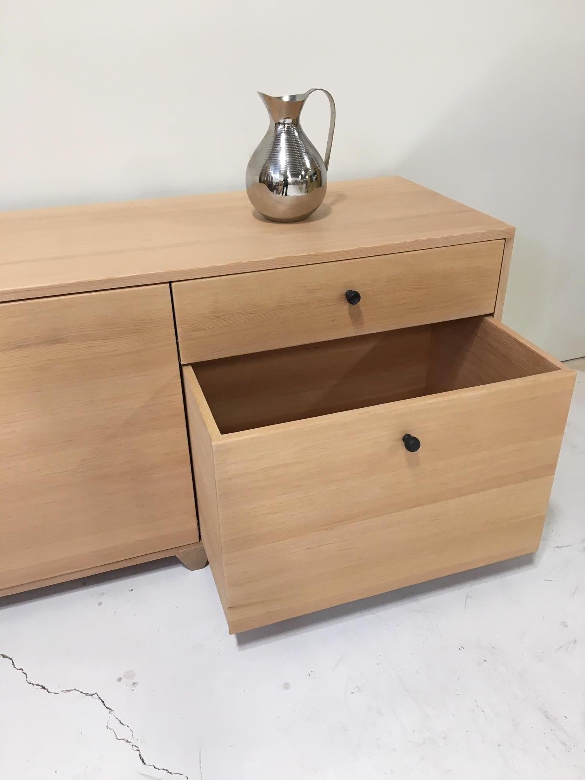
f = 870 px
Say whether the pitcher handle sits closer to the lens than the open drawer near column 358, row 469 does. No
Say whether the pitcher spout sits closer to the lens than pixel column 203, row 157 does. Yes
Say whether pixel column 274, row 289 sits closer to the lens than pixel column 220, row 64 does. Yes
Find the distance between the silver pitcher and the camera. Answer in m. Round it. Reply in plain English. Somewhere near 1.4 m.
From the camera, how far is pixel column 100, row 484, in m? Round it. Reply in plain English. Roughly 1.4 m.
Straight-line distance, the open drawer near column 358, row 469 to the silver pitcher near column 288, row 162, in m? Round it. Reply in plain English. The distance is about 0.5 m.
